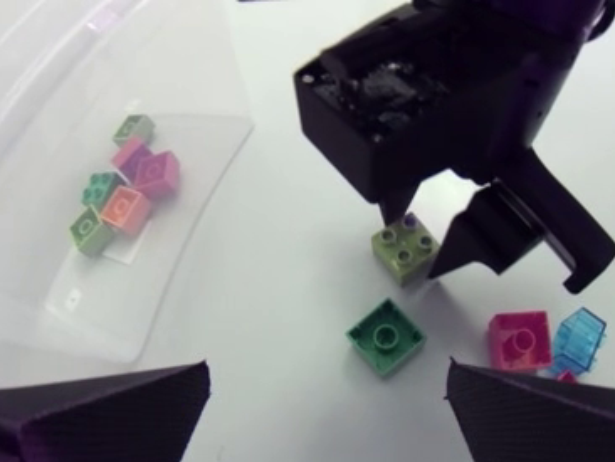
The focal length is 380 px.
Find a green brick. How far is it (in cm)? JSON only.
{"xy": [385, 336], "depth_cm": 20.7}
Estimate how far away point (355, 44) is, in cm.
8.9
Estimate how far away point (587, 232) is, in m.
0.122
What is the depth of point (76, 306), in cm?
26.9
